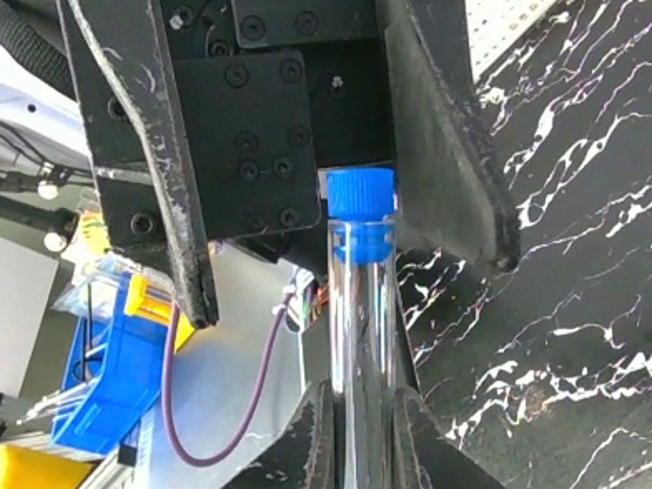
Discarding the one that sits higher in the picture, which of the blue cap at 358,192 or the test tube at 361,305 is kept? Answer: the test tube
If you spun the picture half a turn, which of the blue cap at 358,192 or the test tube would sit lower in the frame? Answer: the blue cap
